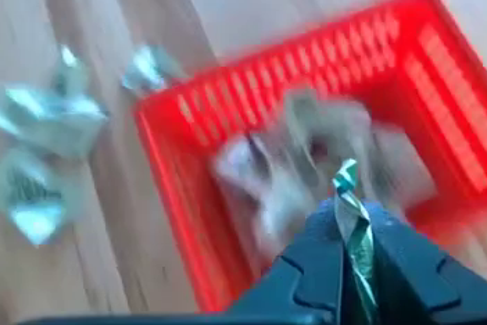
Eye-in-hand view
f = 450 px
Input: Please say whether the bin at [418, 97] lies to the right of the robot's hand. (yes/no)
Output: Yes
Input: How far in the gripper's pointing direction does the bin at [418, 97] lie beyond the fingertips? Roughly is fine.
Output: 14cm
